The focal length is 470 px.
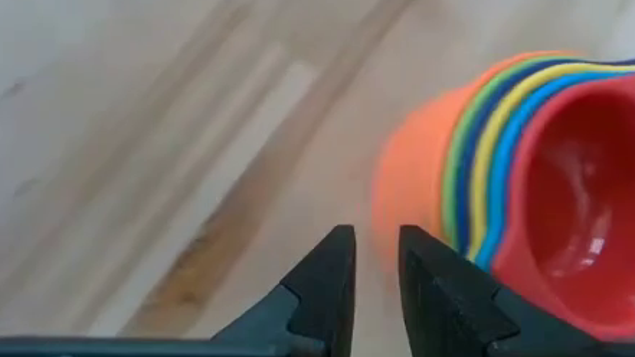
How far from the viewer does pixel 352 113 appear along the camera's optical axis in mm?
163

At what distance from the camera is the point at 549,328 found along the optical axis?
6.1cm

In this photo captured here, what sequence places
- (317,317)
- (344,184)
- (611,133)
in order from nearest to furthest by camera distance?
(317,317) < (611,133) < (344,184)

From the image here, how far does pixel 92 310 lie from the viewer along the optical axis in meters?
0.135

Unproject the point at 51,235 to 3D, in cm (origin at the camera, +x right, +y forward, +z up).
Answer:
(-7.4, 13.3, -1.6)

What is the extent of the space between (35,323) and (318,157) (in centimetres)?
9.4

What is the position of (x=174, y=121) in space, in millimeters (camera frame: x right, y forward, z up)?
(-43, 145, 18)

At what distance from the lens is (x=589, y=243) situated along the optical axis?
0.146 metres

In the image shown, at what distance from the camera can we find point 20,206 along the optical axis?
0.131 metres

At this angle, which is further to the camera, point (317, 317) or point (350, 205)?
point (350, 205)

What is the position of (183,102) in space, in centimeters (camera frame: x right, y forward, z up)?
(-4.1, 14.6, 2.3)

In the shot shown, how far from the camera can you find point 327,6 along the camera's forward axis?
0.532ft

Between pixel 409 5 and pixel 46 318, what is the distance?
156 mm

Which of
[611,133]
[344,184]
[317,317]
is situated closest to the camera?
[317,317]

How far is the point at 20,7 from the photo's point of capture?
5.24 inches

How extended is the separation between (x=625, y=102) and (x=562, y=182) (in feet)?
0.112

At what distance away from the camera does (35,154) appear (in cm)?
13.3

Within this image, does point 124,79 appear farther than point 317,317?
Yes

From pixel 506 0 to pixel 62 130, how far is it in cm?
17.0

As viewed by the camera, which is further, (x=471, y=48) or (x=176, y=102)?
(x=471, y=48)

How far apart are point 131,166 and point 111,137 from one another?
0.010 metres

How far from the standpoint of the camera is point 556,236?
147 millimetres

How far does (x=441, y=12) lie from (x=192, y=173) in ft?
0.366
